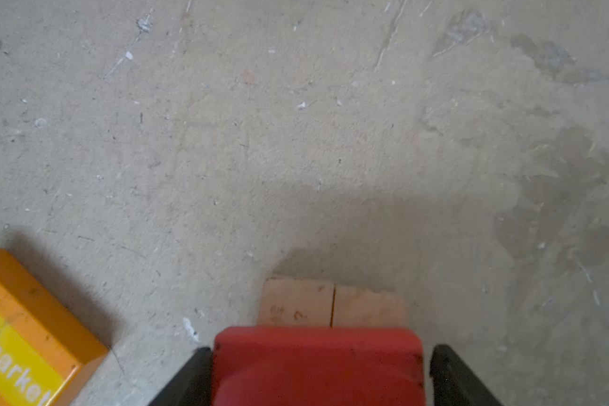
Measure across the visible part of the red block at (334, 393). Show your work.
True size ≈ 5.6 cm
Opposite edges: (212, 391), (424, 396)
Size in the image = √((424 − 212)² + (396 − 391)²) = 212 px
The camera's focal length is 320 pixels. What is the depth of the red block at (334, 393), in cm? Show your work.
Depth = focal length × true size ÷ size in the image = 320 × 5.6 ÷ 212 = 8.5 cm
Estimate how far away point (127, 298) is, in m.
0.122
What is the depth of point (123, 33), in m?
0.141
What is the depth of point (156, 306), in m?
0.121
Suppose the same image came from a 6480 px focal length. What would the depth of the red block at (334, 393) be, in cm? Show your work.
Depth = focal length × true size ÷ size in the image = 6480 × 5.6 ÷ 212 = 171.2 cm
